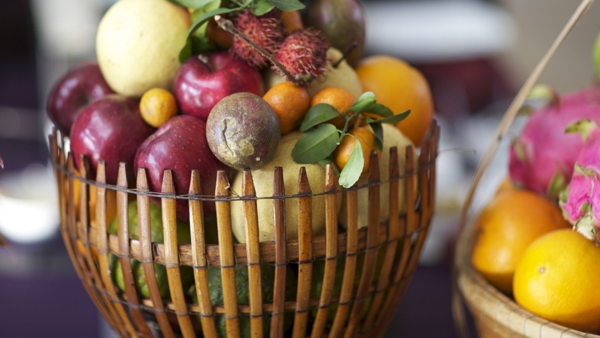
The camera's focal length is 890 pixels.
Operator: Width across the dark red apple near [180, 159], please. Measure in cm. Number only.
Robot: 8.3
Operator: the depth at the orange fruit near [510, 233] (cm)? Number only.
Robot: 82.8
Operator: How much is the width of the pale yellow pear near [288, 189] (cm)? Number only.
Robot: 8.6
